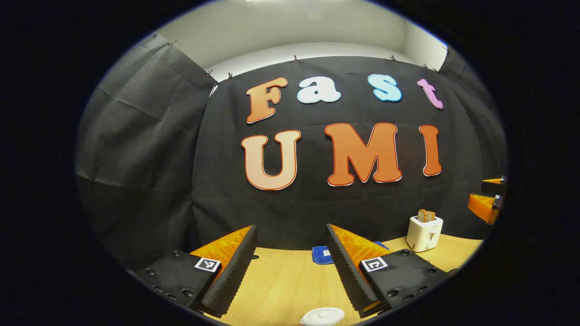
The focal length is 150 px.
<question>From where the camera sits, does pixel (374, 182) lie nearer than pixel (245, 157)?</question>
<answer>yes</answer>
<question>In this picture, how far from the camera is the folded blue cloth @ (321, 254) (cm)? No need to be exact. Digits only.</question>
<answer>53</answer>
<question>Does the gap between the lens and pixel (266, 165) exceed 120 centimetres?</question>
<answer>no</answer>
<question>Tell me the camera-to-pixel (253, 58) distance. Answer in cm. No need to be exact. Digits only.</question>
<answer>95</answer>
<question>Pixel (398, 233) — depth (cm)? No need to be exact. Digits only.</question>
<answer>49</answer>
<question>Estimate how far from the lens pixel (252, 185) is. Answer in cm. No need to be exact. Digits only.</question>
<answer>68</answer>
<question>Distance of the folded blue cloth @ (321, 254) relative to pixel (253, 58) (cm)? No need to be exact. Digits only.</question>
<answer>171</answer>
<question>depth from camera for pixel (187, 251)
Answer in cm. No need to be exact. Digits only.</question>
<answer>50</answer>
